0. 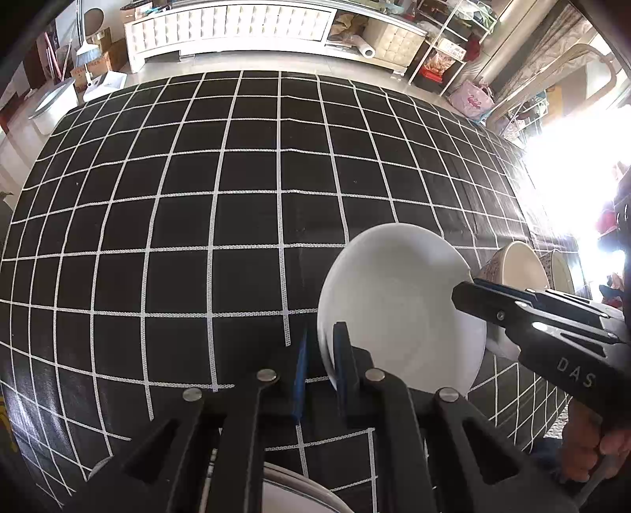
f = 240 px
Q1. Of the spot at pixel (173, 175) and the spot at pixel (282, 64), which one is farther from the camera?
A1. The spot at pixel (282, 64).

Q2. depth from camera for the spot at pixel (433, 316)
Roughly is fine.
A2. 0.15 m.

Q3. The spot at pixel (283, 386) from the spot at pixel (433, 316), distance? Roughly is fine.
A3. 0.12 m.

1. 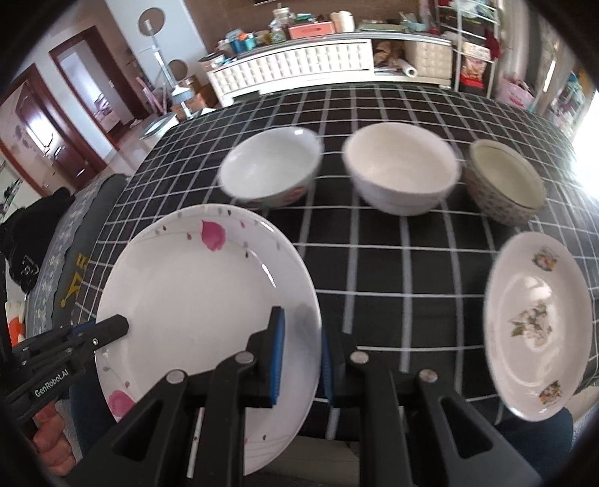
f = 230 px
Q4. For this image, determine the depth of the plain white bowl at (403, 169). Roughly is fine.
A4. 0.21 m.

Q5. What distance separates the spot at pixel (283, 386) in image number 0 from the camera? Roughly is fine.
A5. 0.08 m.

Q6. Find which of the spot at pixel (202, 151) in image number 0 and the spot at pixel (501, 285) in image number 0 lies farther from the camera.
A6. The spot at pixel (202, 151) in image number 0.

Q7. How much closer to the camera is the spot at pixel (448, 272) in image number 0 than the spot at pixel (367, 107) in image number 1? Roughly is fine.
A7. 0.18 m.

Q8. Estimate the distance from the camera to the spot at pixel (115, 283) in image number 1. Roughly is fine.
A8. 0.14 m.

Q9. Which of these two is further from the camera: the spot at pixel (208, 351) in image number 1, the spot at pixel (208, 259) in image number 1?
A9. The spot at pixel (208, 259) in image number 1.

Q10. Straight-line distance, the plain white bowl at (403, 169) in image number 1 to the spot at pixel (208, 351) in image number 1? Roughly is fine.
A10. 0.24 m.

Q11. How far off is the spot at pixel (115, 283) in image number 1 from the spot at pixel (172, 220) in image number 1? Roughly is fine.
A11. 0.08 m.

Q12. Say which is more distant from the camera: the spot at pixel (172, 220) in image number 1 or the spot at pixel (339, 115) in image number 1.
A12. The spot at pixel (339, 115) in image number 1.

